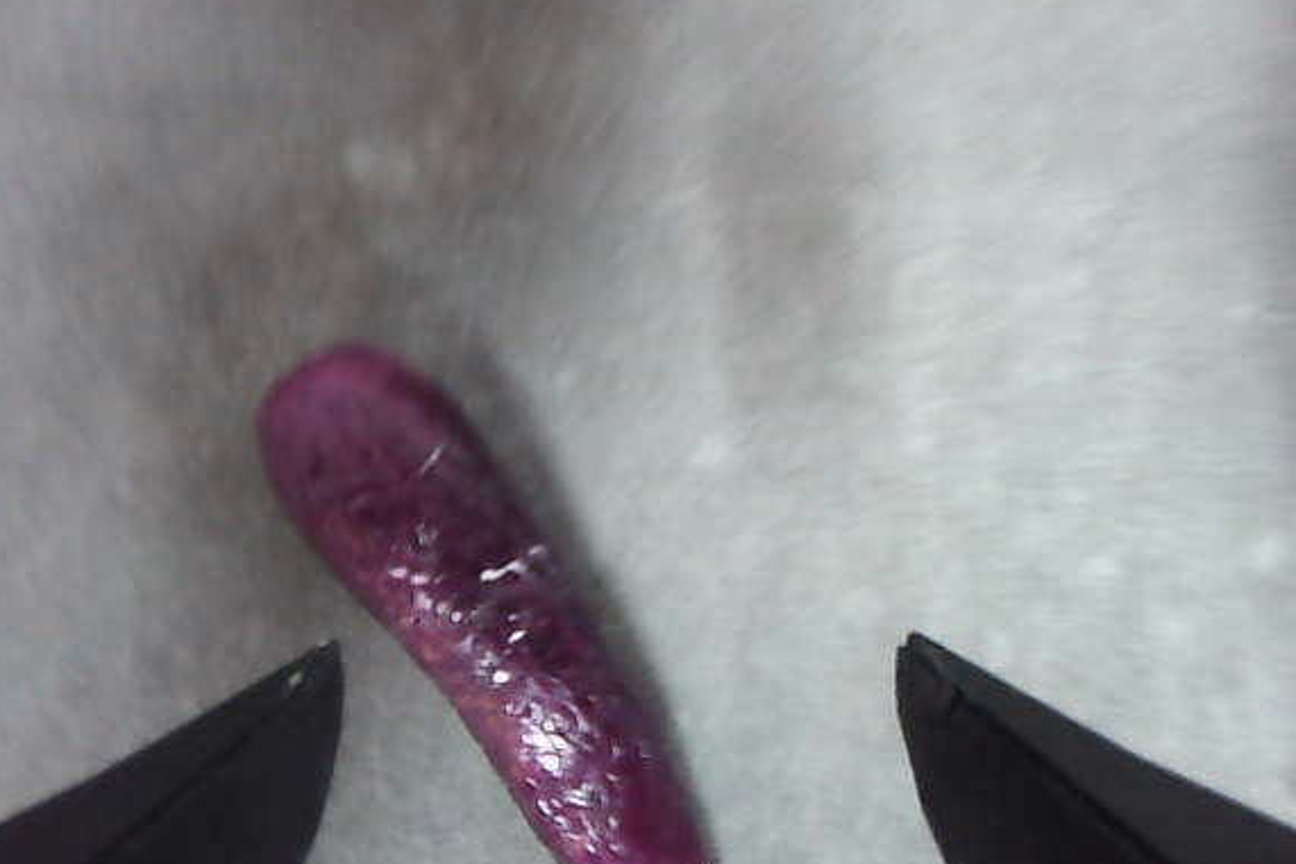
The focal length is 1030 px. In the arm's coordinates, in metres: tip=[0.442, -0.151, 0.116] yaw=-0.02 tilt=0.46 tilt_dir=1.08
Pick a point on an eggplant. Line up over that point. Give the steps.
Eggplant: pixel (484, 633)
Spot straight below the gripper: (550, 624)
Error right in the picture: about -0.012 m
Error up in the picture: about -0.001 m
Picture right, in the arm's axes = (cos(yaw), sin(yaw)) = (cos(-0.02), sin(-0.02)) = (1.000, -0.020)
Picture up, in the arm's axes = (-sin(yaw), cos(yaw)) = (0.020, 1.000)
Move = error right * picture right + error up * picture up = -0.012 * (1.000, -0.020) + (-0.001) * (0.020, 1.000) = (-0.012, -0.001) m
New position = tip + move = (0.442, -0.151) + (-0.012, -0.001) = (0.430, -0.152) m
Distance to move = sqrt((-0.012)^2 + (-0.001)^2) = 0.012 m
Lined up already (within 0.02 m)? 0.012 < 0.02, so yes
